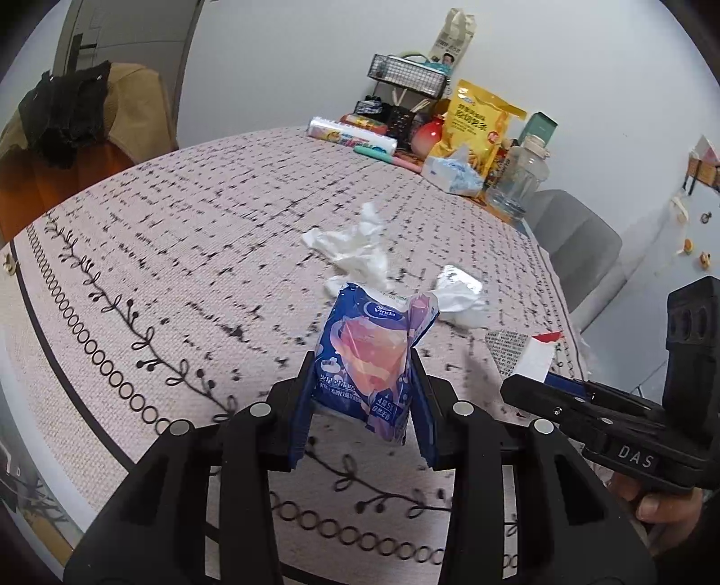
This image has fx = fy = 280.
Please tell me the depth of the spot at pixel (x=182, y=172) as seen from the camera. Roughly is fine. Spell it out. twenty-nine centimetres
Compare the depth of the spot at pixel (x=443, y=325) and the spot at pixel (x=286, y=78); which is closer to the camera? the spot at pixel (x=443, y=325)
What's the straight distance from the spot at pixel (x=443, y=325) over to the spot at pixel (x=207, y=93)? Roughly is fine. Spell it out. one hundred sixty-seven centimetres
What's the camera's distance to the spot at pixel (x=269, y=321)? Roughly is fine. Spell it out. eighteen centimetres
